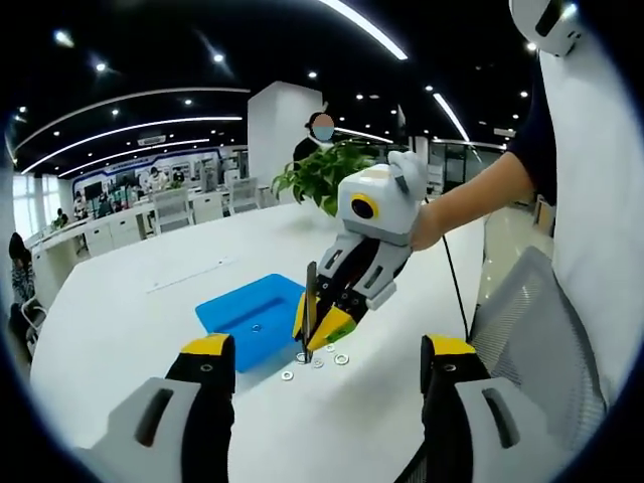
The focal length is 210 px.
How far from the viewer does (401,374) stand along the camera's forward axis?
22.2cm

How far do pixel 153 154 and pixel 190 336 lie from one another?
6.11m

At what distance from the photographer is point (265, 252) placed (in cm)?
62.3

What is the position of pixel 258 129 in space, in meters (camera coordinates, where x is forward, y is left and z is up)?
(3.272, 1.216, 2.030)

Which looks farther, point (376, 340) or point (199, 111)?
point (199, 111)

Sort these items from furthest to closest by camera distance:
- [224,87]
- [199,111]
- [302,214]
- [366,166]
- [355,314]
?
[199,111], [224,87], [302,214], [366,166], [355,314]

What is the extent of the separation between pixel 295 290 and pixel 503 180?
364mm

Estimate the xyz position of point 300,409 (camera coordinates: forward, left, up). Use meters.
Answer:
(0.183, 0.029, -0.186)

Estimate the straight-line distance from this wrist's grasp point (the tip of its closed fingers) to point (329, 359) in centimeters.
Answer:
17.4

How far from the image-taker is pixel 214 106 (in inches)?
132.89

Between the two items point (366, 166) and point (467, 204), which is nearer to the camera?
point (467, 204)

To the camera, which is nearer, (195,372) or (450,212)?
(195,372)

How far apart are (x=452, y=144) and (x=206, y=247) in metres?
6.19

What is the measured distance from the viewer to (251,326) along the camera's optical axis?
314 millimetres

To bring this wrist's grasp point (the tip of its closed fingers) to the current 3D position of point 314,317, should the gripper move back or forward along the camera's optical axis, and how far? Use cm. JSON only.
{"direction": "forward", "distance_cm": 7.3}

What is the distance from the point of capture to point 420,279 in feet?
1.48

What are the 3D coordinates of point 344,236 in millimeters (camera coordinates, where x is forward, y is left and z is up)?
(235, -21, 7)

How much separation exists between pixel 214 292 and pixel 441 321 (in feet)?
1.49

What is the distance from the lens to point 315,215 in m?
1.08

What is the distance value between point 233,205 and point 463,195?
2.95 metres

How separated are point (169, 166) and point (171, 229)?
368.6 centimetres

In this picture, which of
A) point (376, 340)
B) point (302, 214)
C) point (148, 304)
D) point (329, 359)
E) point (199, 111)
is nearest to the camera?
point (329, 359)

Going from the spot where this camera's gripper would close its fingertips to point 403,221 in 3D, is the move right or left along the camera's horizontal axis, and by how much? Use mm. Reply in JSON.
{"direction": "right", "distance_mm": 65}

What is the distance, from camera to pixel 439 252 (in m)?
0.59

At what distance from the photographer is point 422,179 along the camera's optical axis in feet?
0.55

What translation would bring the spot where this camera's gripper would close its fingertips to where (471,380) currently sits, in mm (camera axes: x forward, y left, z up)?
(-61, -53, 5)

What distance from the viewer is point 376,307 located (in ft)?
0.60
